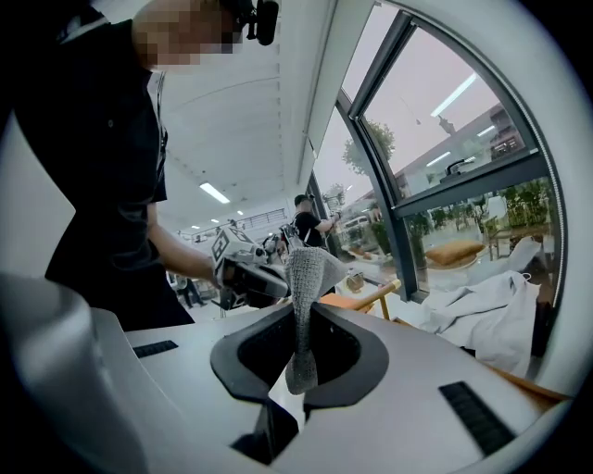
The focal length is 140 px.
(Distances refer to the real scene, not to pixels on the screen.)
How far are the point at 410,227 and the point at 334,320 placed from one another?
1.079 meters

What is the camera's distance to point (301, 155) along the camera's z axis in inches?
94.22

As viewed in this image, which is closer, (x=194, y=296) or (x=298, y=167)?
(x=298, y=167)

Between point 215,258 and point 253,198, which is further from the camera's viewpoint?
point 253,198

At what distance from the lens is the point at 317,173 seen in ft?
6.968

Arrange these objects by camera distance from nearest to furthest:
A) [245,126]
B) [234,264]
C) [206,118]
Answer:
[234,264], [206,118], [245,126]

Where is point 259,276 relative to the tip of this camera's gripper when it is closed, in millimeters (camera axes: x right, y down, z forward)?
(-57, 8, 93)

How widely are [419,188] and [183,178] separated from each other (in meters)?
3.290

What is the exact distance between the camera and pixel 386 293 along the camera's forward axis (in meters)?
0.412

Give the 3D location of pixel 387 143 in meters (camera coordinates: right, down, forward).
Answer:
(0.568, -0.624, 0.751)

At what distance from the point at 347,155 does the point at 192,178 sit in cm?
278.2

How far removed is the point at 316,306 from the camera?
8.9cm

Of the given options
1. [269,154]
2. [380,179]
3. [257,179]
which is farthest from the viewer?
[257,179]

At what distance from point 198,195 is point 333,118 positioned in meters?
3.215

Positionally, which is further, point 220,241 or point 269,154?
point 269,154

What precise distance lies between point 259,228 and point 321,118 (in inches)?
119.93

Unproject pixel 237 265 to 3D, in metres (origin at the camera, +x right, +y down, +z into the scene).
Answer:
(-0.109, 0.049, 0.218)

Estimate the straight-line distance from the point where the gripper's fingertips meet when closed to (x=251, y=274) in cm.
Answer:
12.1

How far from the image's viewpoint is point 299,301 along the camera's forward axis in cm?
9.1

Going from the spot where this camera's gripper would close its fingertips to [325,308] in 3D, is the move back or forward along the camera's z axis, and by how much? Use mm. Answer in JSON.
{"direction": "back", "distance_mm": 19}

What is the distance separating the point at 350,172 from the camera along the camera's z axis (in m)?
1.316

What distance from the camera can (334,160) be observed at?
4.953 feet

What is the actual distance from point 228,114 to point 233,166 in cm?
119.4

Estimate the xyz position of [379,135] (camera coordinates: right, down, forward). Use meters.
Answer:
(0.535, -0.704, 0.784)

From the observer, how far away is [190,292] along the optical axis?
3.270 metres

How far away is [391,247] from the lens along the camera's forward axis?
2.968ft

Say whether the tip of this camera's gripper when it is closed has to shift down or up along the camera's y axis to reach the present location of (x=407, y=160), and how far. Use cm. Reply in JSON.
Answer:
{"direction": "up", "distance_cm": 50.9}
